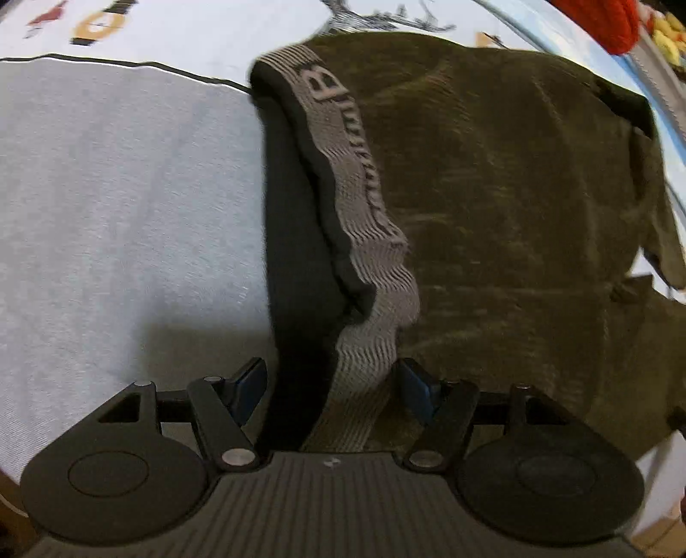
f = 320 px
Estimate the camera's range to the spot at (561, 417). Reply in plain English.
About 7.0 cm from the camera.
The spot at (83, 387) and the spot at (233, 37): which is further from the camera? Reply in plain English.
The spot at (233, 37), I'd say.
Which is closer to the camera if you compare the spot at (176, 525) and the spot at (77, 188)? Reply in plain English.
That would be the spot at (176, 525).
